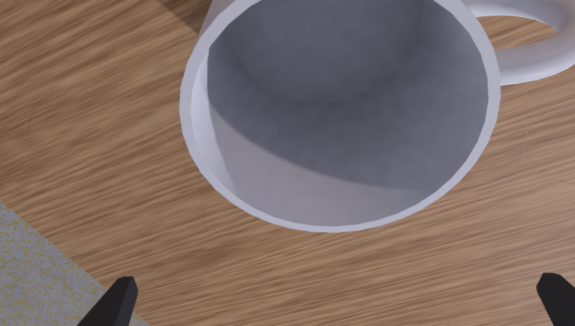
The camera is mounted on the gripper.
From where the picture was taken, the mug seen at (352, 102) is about 199mm away.
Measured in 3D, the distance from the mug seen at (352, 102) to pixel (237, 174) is 77mm.
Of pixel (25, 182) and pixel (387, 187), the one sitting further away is pixel (25, 182).
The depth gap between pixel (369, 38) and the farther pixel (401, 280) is 111mm.
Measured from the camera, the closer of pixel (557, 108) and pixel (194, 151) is pixel (194, 151).
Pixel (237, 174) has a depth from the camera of 144mm.
